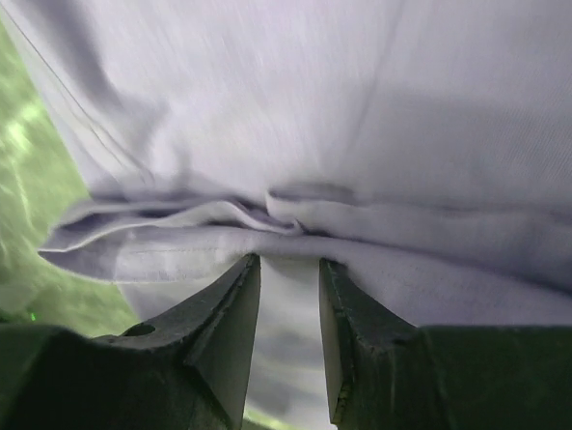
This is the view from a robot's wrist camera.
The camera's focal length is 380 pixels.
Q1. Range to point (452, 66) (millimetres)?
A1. 97

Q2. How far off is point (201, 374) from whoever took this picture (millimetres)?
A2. 68

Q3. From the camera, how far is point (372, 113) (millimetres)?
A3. 113

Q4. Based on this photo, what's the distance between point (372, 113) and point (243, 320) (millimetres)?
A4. 72

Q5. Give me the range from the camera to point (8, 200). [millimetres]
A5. 237

